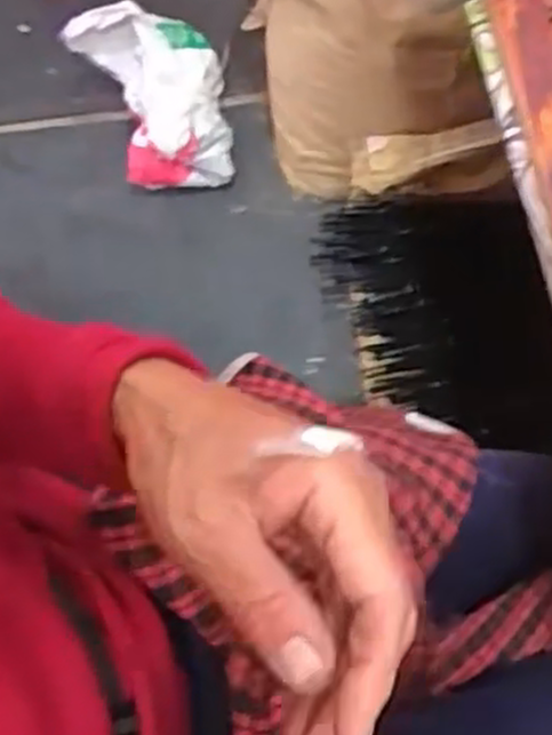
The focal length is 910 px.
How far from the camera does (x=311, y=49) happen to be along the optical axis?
44.76 inches

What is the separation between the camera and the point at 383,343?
1241 millimetres

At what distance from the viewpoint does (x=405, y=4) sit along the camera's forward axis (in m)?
0.975

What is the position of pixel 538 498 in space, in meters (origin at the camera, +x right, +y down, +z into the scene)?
(0.210, 0.103, 0.714)

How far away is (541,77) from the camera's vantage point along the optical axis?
0.524 m

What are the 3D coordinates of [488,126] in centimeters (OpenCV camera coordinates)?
(26.4, -30.0, 108.1)

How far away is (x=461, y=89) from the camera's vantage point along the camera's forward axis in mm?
1047

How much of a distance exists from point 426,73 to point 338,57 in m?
0.119

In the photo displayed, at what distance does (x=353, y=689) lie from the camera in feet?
0.935

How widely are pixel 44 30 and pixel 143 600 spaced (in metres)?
1.182

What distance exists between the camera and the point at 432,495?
0.644 m

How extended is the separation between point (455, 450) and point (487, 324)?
544 millimetres

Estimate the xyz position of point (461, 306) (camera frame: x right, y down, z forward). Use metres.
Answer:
(0.252, -0.083, 1.208)

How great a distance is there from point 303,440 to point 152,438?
2.14 inches

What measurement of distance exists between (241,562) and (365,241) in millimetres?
1010

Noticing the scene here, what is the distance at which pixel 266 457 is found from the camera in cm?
31.0

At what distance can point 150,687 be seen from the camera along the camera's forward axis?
0.494 metres
